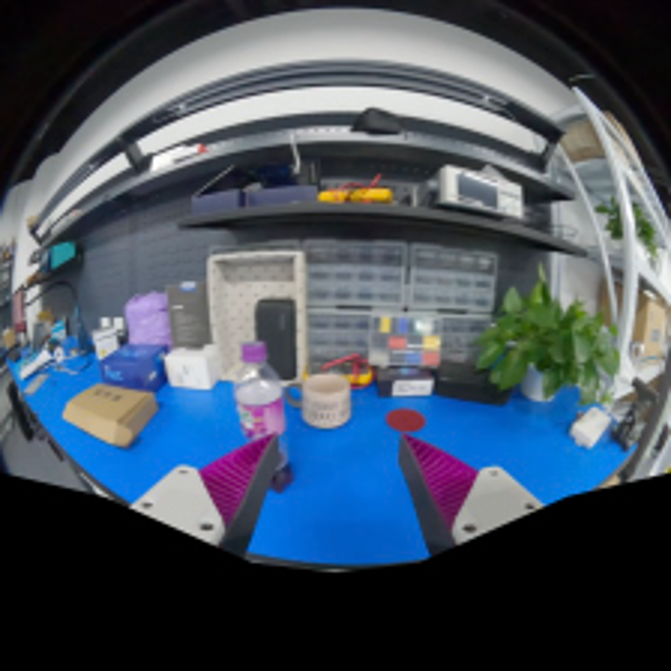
Prompt: Can you tell how far the green plant seen at 546,336 is from the camera? Report lengths in centimeters.
Response: It's about 47.3 centimetres away.

Prompt: Could you estimate how far the spot at 417,375 is from the camera? Report lengths in centimeters.
Response: Estimated at 64.4 centimetres.

Prompt: camera to the blue table seen at 331,480 distance pls
Report lengths in centimeters.
Response: The depth is 37.8 centimetres.

Prompt: Next: the spot at 283,423 or the tan cup seen at 325,399, which is closer to the camera?
Response: That's the spot at 283,423.

